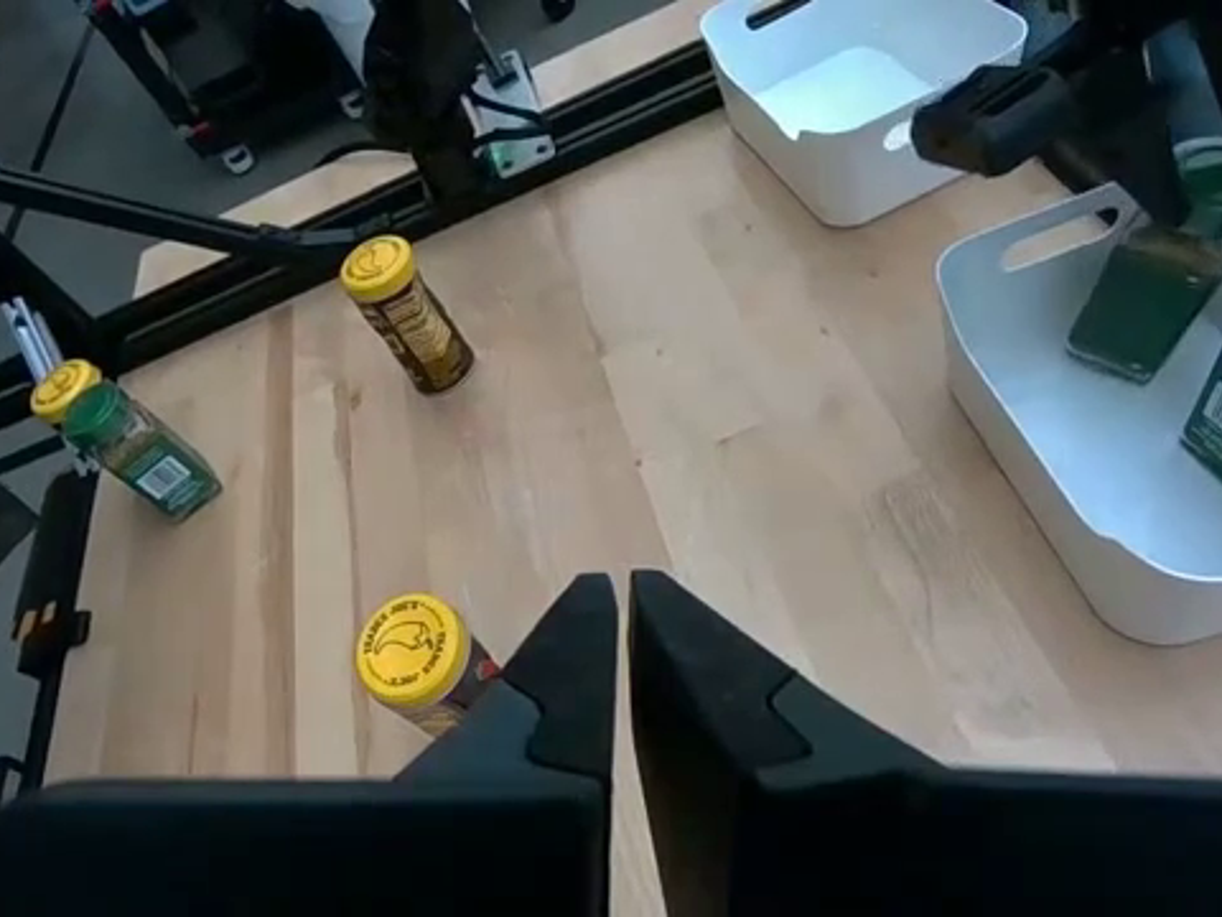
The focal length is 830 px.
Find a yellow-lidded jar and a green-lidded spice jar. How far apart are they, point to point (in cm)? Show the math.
Yellow-lidded jar: pixel (423, 666), depth ≈ 34.3 cm
Green-lidded spice jar: pixel (1164, 268), depth ≈ 35.2 cm
Difference in the image plane ≈ 36.0 cm
Depth difference = 35.2 - 34.3 = 0.9 cm
Distance = sqrt(difference in the image plane^2 + depth difference^2) = sqrt(36.0^2 + 0.9^2) = 36.0 cm
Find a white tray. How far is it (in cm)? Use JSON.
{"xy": [1136, 513], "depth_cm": 37.5}
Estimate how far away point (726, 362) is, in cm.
51.2
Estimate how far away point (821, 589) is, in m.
0.411
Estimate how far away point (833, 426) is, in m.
0.460
